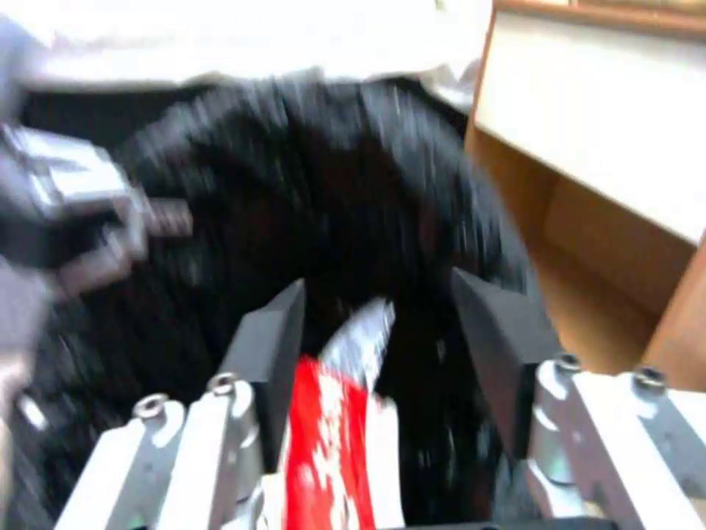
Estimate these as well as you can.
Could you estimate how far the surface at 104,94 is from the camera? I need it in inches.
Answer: 18.2 inches
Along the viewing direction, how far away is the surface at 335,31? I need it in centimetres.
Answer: 51.7 centimetres
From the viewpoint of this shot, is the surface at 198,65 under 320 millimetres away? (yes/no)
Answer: No
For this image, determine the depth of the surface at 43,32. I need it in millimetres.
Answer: 385 millimetres
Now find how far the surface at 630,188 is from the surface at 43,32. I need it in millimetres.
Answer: 687 millimetres
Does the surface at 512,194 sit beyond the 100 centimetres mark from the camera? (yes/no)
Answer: No
